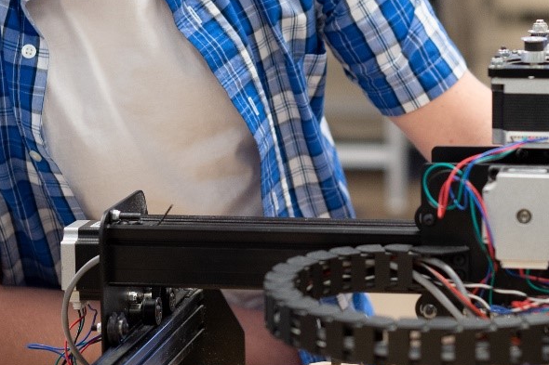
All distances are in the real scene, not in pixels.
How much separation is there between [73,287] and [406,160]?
463 cm

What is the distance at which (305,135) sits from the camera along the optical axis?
52.5 inches

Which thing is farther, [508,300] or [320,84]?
[320,84]

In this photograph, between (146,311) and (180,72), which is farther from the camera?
(180,72)

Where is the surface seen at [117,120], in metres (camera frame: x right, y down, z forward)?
(-0.15, -0.06, 1.29)

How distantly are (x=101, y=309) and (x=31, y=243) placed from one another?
1.23 ft

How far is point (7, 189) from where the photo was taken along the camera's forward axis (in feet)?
4.28

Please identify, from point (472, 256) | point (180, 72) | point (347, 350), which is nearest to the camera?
point (347, 350)

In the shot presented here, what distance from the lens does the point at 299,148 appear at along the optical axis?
134 centimetres

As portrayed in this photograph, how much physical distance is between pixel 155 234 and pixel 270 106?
0.36 metres

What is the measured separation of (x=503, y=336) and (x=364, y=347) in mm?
83

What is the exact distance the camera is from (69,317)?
1147 mm

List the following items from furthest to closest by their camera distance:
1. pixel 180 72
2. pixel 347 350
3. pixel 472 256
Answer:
1. pixel 180 72
2. pixel 472 256
3. pixel 347 350

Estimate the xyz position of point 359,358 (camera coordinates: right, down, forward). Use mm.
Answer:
(50, 103, 777)

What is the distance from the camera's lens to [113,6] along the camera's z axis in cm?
127

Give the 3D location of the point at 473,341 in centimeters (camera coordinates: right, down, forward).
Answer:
(12, 9, 77)

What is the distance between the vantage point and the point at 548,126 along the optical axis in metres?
0.89

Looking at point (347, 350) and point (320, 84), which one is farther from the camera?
point (320, 84)

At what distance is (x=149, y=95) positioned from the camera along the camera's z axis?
1.28 m

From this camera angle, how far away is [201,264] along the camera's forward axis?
976 millimetres

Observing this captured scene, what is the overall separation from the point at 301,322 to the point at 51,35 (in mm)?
579

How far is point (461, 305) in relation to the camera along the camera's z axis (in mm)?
911

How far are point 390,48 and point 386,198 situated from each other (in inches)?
174
